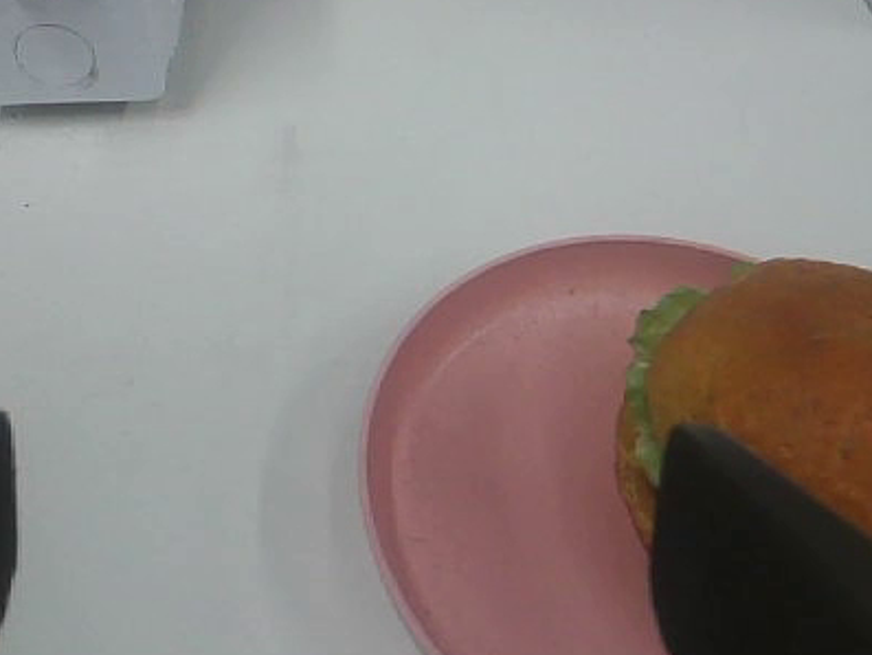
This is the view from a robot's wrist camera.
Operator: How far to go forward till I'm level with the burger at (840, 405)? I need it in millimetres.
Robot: 157 millimetres forward.
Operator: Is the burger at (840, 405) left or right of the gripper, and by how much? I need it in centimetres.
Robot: It's 13.7 centimetres to the right.
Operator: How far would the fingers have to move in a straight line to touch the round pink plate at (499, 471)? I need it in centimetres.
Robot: The fingertips are 28.6 centimetres from the round pink plate at (499, 471).
